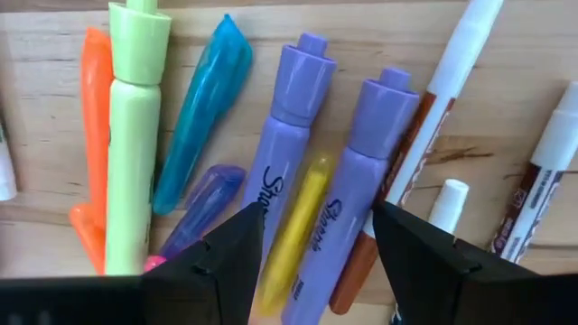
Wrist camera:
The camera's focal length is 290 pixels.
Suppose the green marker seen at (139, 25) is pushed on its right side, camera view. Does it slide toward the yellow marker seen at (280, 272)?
No.
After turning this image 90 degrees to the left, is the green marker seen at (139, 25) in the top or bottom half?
Bottom.
